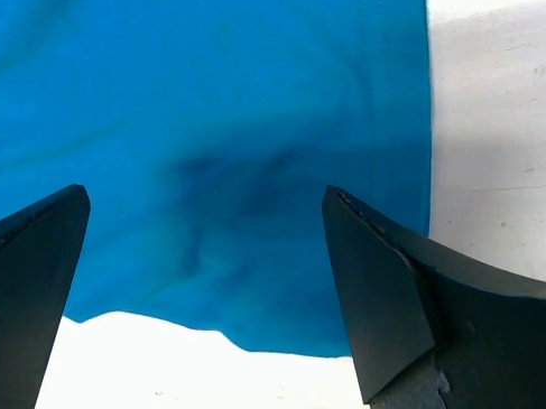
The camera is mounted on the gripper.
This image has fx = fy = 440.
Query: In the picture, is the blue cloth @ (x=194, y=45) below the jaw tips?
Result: no
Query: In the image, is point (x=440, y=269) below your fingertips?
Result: yes
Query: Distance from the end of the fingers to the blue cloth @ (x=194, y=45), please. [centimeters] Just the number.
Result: 6.2
